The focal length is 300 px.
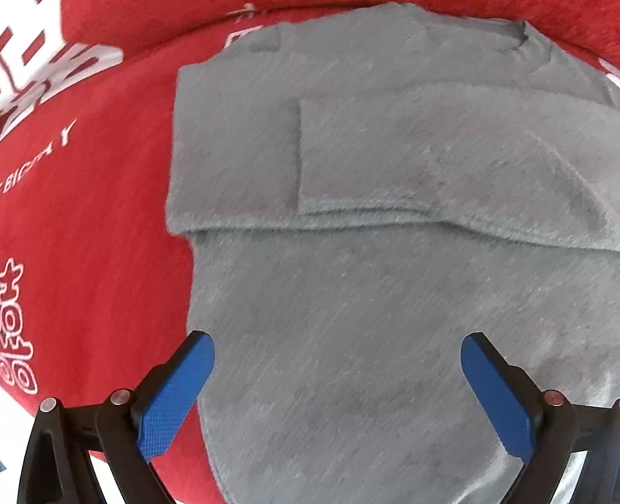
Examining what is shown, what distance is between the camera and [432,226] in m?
0.175

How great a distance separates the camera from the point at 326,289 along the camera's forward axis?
0.585 ft

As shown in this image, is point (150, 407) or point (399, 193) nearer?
point (150, 407)

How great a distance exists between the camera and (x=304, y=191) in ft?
0.578

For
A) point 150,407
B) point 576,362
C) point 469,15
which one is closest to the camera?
point 150,407

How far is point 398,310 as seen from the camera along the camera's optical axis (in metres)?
0.170

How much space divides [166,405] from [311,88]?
0.695 feet

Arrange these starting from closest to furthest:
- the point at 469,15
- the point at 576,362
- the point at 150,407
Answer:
the point at 150,407, the point at 576,362, the point at 469,15

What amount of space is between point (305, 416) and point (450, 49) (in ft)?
0.996

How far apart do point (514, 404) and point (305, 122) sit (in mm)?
194

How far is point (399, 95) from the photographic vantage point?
0.614 ft

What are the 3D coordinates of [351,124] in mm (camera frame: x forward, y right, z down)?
(185, 27, -84)

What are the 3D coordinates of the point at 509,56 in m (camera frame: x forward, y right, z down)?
(0.184, 0.177, -0.179)

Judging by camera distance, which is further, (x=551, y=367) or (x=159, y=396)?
(x=551, y=367)

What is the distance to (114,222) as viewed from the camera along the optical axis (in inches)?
8.93

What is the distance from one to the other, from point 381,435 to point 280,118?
219 millimetres

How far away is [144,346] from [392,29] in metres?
0.335

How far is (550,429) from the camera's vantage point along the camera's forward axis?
47mm

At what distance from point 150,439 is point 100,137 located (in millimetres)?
310

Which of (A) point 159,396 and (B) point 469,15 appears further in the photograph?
(B) point 469,15

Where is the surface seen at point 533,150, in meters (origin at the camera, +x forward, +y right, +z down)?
(0.161, 0.157, -0.073)

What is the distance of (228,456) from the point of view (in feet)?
0.551

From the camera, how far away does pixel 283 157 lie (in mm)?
188
